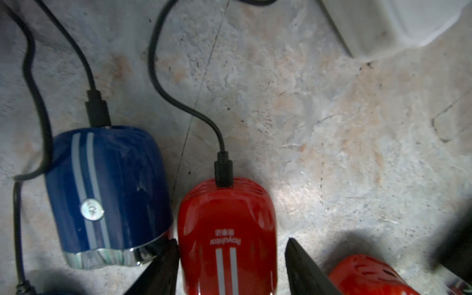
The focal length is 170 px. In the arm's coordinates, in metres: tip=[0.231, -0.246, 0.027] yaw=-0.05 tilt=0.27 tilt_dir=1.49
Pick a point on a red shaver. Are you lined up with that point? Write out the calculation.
Red shaver: at (226, 230)
Spot straight below the gripper: (233, 243)
Error right in the picture ~ -0.004 m
Error up in the picture ~ 0.019 m
Picture right, in the arm's axes = (cos(yaw), sin(yaw)) = (cos(-0.05), sin(-0.05)) = (0.999, -0.050)
Picture up, in the arm's axes = (-sin(yaw), cos(yaw)) = (0.050, 0.999)
Move = error right * picture right + error up * picture up = -0.004 * (0.999, -0.050) + 0.019 * (0.050, 0.999) = (-0.003, 0.019) m
New position = tip + move = (0.231, -0.246) + (-0.003, 0.019) = (0.228, -0.227) m
Distance to move = sqrt((-0.003)**2 + 0.019**2) = 0.019 m
Lined up (within 0.02 m)? 0.019 < 0.02, so yes
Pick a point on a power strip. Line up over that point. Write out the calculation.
Power strip: at (396, 22)
Spot straight below the gripper: (233, 243)
Error right in the picture ~ 0.064 m
Error up in the picture ~ 0.101 m
Picture right, in the arm's axes = (cos(yaw), sin(yaw)) = (cos(-0.05), sin(-0.05)) = (0.999, -0.050)
Picture up, in the arm's axes = (-sin(yaw), cos(yaw)) = (0.050, 0.999)
Move = error right * picture right + error up * picture up = 0.064 * (0.999, -0.050) + 0.101 * (0.050, 0.999) = (0.069, 0.098) m
New position = tip + move = (0.231, -0.246) + (0.069, 0.098) = (0.300, -0.148) m
Distance to move = sqrt(0.069**2 + 0.098**2) = 0.120 m
Already lined up (within 0.02 m)? 0.120 >= 0.02, so no
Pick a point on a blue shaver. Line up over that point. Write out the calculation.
Blue shaver: at (102, 194)
Spot straight below the gripper: (233, 243)
Error right in the picture ~ -0.061 m
Error up in the picture ~ 0.035 m
Picture right, in the arm's axes = (cos(yaw), sin(yaw)) = (cos(-0.05), sin(-0.05)) = (0.999, -0.050)
Picture up, in the arm's axes = (-sin(yaw), cos(yaw)) = (0.050, 0.999)
Move = error right * picture right + error up * picture up = -0.061 * (0.999, -0.050) + 0.035 * (0.050, 0.999) = (-0.059, 0.038) m
New position = tip + move = (0.231, -0.246) + (-0.059, 0.038) = (0.172, -0.208) m
Distance to move = sqrt((-0.059)**2 + 0.038**2) = 0.070 m
Already lined up (within 0.02 m)? 0.070 >= 0.02, so no
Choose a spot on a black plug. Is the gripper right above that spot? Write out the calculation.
Black plug: at (224, 168)
Spot straight below the gripper: (233, 243)
Error right in the picture ~ -0.005 m
Error up in the picture ~ 0.042 m
Picture right, in the arm's axes = (cos(yaw), sin(yaw)) = (cos(-0.05), sin(-0.05)) = (0.999, -0.050)
Picture up, in the arm's axes = (-sin(yaw), cos(yaw)) = (0.050, 0.999)
Move = error right * picture right + error up * picture up = -0.005 * (0.999, -0.050) + 0.042 * (0.050, 0.999) = (-0.003, 0.042) m
New position = tip + move = (0.231, -0.246) + (-0.003, 0.042) = (0.228, -0.204) m
Distance to move = sqrt((-0.003)**2 + 0.042**2) = 0.042 m
Lined up (within 0.02 m)? 0.042 >= 0.02, so no
